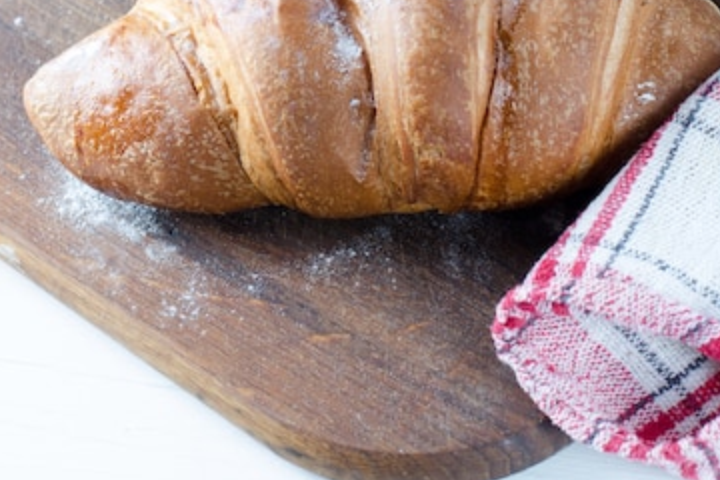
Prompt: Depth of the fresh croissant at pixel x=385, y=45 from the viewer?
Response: 52.2 centimeters

